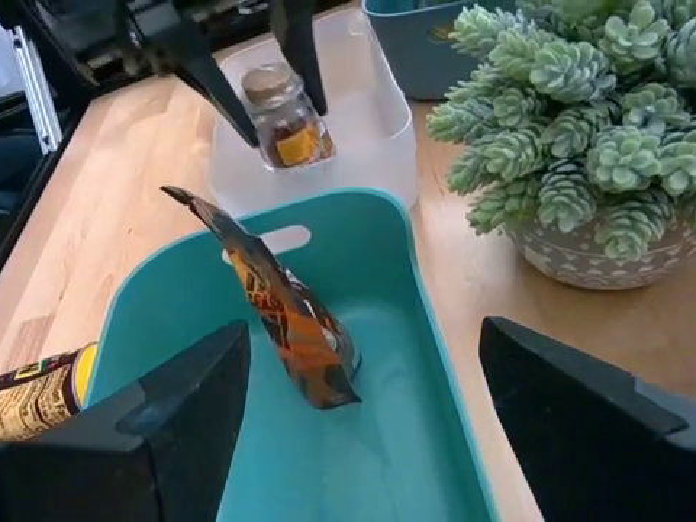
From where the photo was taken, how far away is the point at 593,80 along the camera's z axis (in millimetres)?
164

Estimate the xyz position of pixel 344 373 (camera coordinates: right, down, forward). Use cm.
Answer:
(-0.2, 5.1, 21.5)

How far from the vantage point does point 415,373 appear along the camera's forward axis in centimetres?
23.6

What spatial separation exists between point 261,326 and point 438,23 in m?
0.232

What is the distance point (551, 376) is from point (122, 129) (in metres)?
0.560

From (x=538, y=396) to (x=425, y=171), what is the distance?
26.6 centimetres

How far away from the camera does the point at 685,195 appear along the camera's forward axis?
0.550 ft

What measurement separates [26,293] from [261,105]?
0.277m

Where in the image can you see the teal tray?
[438,434]

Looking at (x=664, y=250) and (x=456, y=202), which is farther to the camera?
(x=456, y=202)

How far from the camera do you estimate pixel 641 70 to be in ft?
0.546

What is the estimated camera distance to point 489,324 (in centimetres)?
10.5

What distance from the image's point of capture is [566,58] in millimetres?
157

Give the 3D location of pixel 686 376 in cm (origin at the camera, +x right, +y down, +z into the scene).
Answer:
(14.3, 4.9, 20.8)

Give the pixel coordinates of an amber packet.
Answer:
(284, 313)

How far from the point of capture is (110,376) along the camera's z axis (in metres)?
0.198

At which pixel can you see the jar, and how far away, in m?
[279, 129], 0.278 m

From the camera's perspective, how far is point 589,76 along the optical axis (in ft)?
0.520

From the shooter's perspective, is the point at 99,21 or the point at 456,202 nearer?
the point at 99,21

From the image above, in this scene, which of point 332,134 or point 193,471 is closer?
point 193,471
